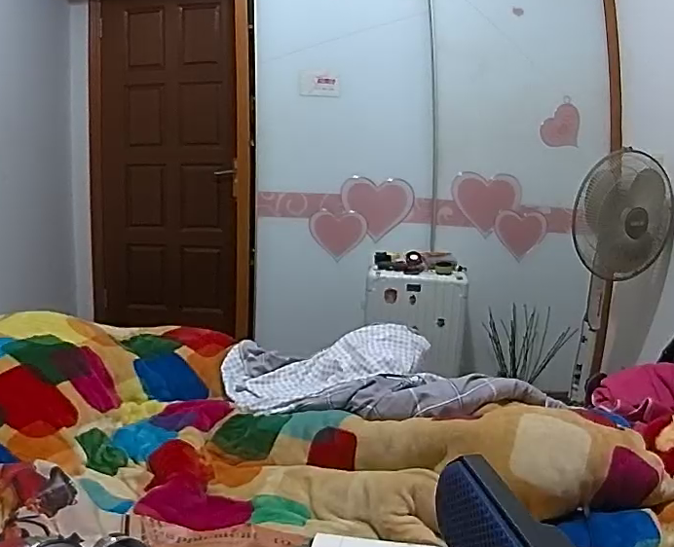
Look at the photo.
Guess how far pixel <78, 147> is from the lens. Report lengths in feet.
9.6 ft.
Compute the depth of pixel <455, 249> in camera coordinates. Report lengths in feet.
7.8 ft.
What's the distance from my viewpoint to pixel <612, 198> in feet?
5.9 ft.
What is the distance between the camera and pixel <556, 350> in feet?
7.8 ft.
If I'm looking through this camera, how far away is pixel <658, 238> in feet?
6.0 ft.
